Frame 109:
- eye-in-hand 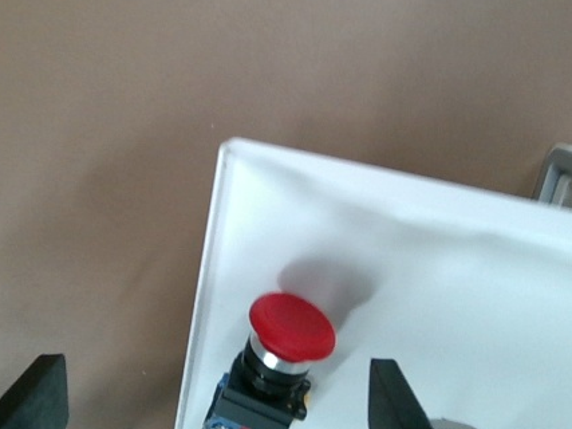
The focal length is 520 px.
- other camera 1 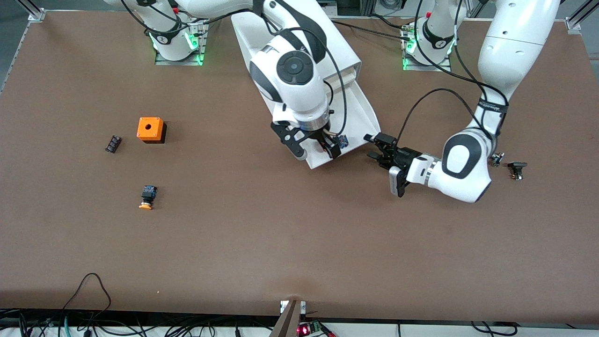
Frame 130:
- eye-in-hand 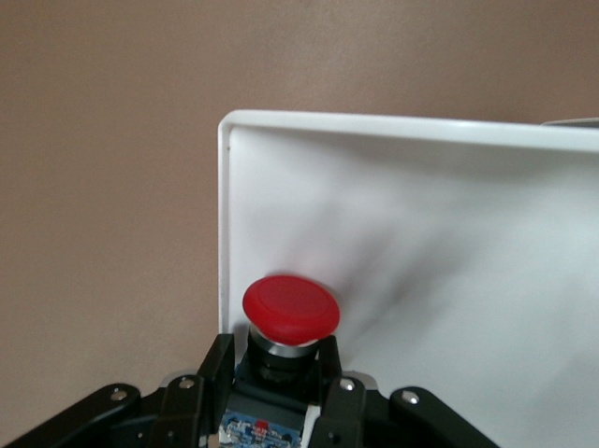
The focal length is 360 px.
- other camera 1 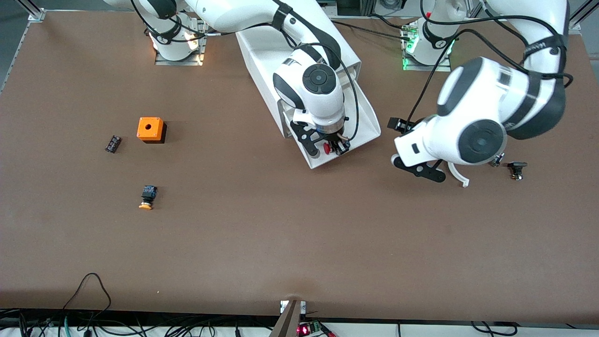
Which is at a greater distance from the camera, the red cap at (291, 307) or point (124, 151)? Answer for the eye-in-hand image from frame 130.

point (124, 151)

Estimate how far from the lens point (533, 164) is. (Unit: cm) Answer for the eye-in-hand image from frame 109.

~35.3 centimeters

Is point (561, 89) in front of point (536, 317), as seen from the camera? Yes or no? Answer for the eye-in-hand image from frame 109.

no

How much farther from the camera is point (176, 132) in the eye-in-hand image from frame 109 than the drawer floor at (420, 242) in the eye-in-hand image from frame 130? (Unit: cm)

22.4 centimeters

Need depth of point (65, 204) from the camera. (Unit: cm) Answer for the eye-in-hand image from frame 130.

~32.1 centimeters

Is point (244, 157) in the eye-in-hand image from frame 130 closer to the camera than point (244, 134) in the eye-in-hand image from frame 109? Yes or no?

yes

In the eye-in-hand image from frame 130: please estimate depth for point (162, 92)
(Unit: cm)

~28.6 centimeters

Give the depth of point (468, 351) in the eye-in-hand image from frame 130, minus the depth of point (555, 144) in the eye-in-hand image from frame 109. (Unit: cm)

-19.0 centimeters

